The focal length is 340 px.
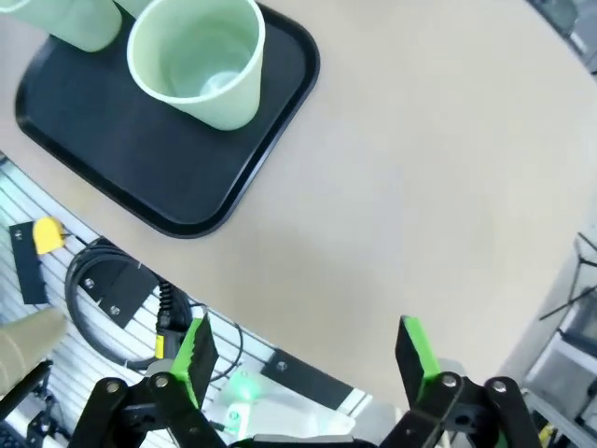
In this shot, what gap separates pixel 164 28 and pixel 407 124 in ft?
0.868

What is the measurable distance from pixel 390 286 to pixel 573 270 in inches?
62.67

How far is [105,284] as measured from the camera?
475 millimetres

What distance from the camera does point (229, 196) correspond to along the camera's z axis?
342 millimetres

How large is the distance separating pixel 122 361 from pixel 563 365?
1.781 m

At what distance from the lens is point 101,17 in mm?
258

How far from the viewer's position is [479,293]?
38.2 centimetres

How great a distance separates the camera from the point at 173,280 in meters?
0.352

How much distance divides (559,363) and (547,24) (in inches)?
62.67

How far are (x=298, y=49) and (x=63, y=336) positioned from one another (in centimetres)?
58.9

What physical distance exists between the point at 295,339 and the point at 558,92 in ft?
1.616

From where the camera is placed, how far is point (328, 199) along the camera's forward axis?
354mm

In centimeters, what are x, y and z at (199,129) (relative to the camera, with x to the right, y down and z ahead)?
(-10.9, -10.8, 33.2)

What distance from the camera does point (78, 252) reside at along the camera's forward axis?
472mm

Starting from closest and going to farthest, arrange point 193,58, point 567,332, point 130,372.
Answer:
point 193,58, point 130,372, point 567,332

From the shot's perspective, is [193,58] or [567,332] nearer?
[193,58]

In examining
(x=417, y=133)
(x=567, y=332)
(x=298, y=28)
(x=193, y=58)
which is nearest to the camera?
(x=193, y=58)

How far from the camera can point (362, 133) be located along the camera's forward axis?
34.8 centimetres

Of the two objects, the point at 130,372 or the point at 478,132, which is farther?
the point at 130,372

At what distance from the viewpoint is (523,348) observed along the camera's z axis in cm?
134.7

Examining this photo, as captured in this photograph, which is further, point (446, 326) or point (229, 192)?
point (446, 326)

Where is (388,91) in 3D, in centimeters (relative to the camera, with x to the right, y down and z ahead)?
(9.4, -15.6, 34.3)

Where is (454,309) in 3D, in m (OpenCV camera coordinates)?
(0.186, 0.095, 0.382)
